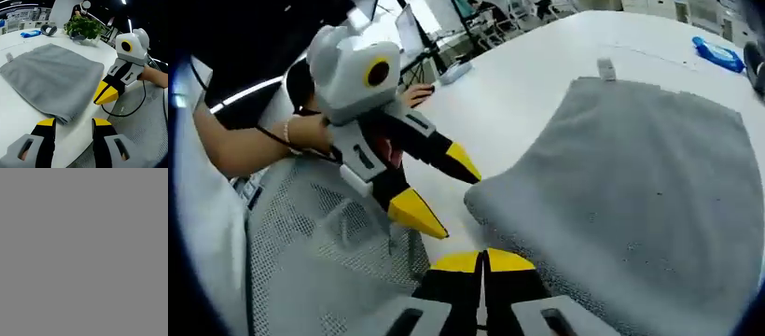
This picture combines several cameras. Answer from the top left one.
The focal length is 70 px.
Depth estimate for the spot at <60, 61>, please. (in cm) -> Around 28.6 cm.
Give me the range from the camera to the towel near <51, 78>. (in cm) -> Around 20.4 cm.
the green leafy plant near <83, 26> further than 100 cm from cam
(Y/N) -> N.
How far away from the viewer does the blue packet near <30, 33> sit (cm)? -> Around 36.8 cm.
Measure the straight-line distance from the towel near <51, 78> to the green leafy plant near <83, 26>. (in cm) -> Around 60.4 cm.
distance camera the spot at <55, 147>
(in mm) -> Around 100 mm.
